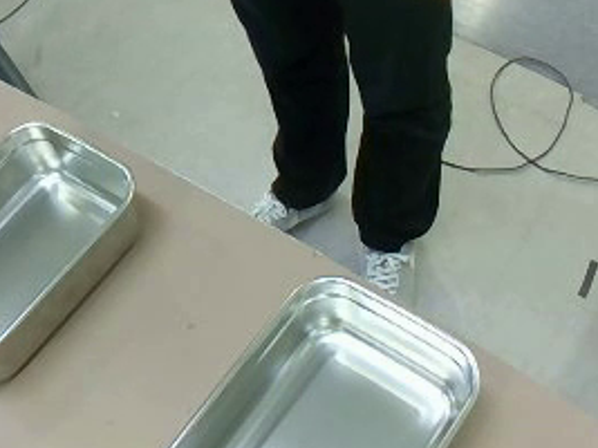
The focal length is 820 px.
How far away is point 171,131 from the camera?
168.9 centimetres

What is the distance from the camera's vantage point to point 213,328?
542 mm

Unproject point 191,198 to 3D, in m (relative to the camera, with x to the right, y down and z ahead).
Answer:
(-0.078, -0.019, 0.598)

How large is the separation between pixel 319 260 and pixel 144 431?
16.5cm

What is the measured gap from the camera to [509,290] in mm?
1463

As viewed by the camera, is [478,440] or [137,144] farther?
[137,144]

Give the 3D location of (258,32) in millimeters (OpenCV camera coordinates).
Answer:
(-49, -263, 1107)

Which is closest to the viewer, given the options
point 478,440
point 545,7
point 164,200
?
point 478,440

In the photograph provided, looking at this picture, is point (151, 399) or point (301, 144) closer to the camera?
point (151, 399)

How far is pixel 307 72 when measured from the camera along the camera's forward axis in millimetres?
1165

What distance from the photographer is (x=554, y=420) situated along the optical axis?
49.1 cm

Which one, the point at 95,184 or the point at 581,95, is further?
the point at 581,95

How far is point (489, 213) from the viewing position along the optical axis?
1559 millimetres

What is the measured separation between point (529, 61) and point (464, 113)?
0.22m

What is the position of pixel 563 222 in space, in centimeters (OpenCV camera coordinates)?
(50.8, -1.1, 152.0)

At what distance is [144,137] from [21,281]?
113.0cm

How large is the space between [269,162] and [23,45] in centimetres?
73.6

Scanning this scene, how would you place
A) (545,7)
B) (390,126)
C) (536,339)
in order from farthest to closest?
(545,7)
(536,339)
(390,126)

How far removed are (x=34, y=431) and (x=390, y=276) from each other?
3.142 feet

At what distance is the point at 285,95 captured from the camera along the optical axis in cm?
121.8

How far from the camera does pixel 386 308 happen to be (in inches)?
19.78

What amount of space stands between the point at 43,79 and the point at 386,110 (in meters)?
1.04

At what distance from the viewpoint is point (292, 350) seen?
1.687ft
